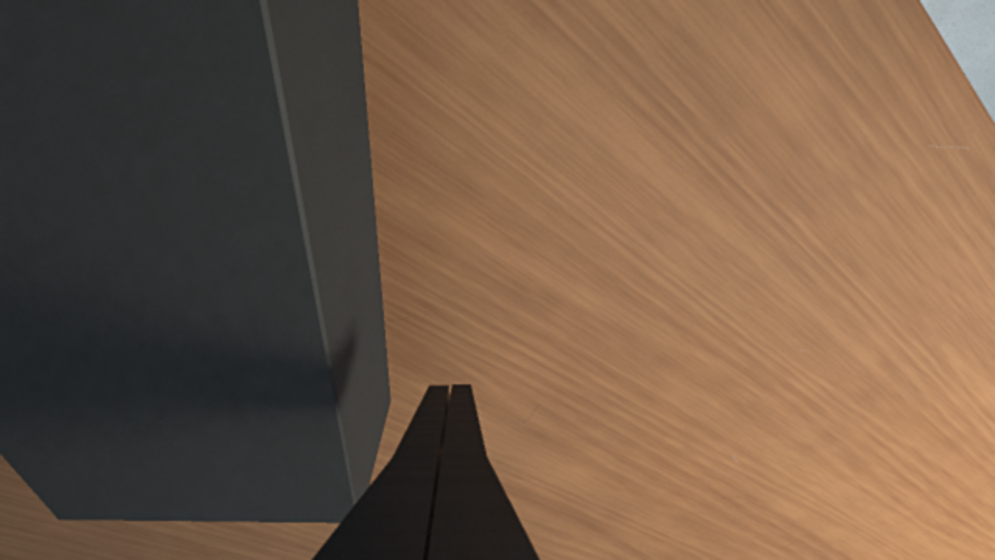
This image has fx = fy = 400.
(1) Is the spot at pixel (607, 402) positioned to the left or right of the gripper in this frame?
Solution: right
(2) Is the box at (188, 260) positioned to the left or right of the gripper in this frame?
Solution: left
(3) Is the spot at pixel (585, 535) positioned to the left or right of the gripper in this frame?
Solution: right
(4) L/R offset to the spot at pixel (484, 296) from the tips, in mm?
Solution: right 10
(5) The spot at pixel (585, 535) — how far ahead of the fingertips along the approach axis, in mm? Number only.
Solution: 57
